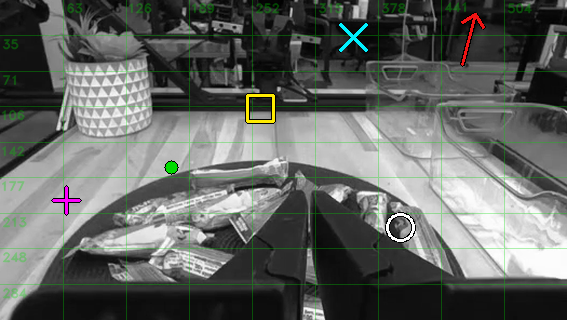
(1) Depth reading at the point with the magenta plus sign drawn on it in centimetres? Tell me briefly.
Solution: About 41.9cm from the camera.
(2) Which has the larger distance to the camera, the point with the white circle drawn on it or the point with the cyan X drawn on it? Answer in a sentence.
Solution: The point with the cyan X drawn on it is further away.
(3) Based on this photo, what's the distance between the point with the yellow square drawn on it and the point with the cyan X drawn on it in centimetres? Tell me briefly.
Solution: ~441.4cm
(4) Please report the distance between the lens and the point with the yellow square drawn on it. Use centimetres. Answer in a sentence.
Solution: It's about 74.5cm away.
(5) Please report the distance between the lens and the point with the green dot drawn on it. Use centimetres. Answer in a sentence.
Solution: It's about 50.4cm away.
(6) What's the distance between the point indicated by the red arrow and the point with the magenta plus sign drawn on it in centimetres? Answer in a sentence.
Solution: My estimate is 554.4cm.
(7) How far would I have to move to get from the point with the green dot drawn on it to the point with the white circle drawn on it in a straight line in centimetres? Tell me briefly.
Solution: Straight line: 32.0cm.
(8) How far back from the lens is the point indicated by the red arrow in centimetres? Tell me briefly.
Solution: Maybe 470.0cm.
